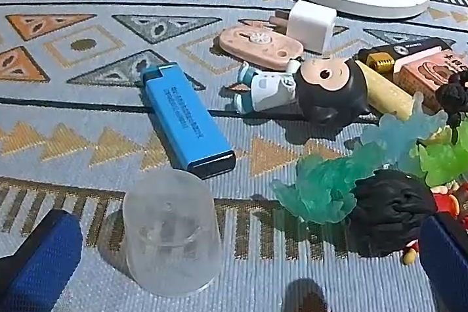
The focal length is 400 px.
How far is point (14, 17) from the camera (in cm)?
29.5
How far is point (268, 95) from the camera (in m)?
0.211
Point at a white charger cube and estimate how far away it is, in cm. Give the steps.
Location: (310, 20)
Opposite edges: (305, 50), (314, 4)
Span in the image = sqrt((314 - 305)**2 + (50 - 4)**2) = 47 px
True span ~ 3.3 cm
Depth = focal length * true span / span in the image = 400 * 3.3 / 47 = 28.1 cm
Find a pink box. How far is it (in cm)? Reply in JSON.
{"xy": [435, 72], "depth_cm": 23.7}
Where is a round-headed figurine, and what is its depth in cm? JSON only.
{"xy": [317, 85], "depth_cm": 19.9}
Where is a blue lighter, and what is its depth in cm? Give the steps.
Location: (189, 121)
Opposite edges: (164, 134), (206, 109)
Span in the image = sqrt((206 - 164)**2 + (134 - 109)**2) = 49 px
True span ~ 2.5 cm
Depth = focal length * true span / span in the image = 400 * 2.5 / 49 = 20.4 cm
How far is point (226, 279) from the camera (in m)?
0.147
